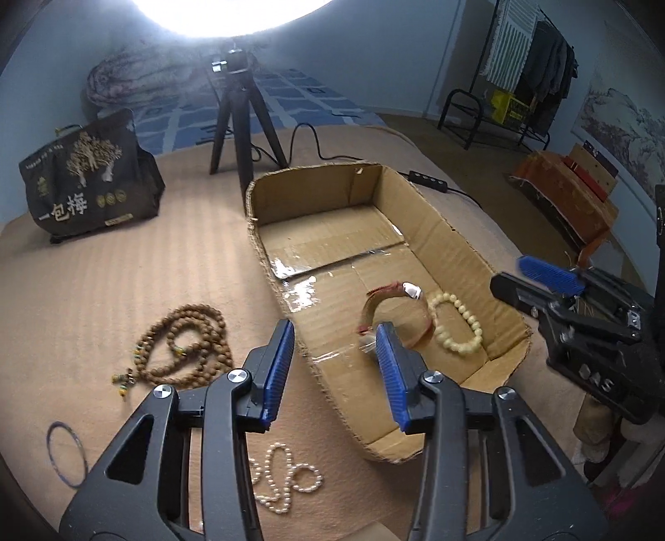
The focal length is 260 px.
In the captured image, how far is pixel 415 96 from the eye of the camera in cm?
161.7

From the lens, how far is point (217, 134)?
294mm

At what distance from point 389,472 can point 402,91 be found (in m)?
2.068

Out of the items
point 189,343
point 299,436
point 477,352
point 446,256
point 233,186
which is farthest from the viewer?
point 233,186

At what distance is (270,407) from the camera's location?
7.1cm

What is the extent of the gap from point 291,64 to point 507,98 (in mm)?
1594

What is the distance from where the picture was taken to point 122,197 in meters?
0.232

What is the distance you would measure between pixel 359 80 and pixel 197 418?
6.098 feet

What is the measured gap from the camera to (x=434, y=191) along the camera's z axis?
392 mm

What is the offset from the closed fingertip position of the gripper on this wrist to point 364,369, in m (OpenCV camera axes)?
(0.025, 0.050, 0.062)

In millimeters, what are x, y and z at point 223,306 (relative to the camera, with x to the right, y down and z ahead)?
(-100, 40, 216)

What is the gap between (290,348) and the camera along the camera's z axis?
0.357ft

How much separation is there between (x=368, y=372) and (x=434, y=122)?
2165mm

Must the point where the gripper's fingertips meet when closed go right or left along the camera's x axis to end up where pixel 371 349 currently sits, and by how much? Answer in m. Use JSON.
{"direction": "right", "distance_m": 0.032}

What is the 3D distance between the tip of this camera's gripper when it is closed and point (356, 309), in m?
0.101

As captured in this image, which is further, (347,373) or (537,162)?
(537,162)

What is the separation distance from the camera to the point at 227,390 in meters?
0.069

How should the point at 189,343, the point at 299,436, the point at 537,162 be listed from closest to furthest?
the point at 299,436
the point at 189,343
the point at 537,162

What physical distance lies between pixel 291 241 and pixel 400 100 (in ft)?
6.214

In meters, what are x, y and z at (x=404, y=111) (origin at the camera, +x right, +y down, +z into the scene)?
(0.557, -1.187, 1.702)

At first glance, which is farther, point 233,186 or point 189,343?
point 233,186

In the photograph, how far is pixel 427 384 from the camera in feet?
0.244

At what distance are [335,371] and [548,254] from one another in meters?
1.255

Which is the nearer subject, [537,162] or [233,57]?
[233,57]

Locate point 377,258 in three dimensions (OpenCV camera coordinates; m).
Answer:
(0.047, -0.005, 0.271)

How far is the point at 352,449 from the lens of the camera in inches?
6.11

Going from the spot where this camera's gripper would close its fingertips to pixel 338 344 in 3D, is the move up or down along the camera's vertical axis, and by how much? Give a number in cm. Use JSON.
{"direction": "down", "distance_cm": 3.2}
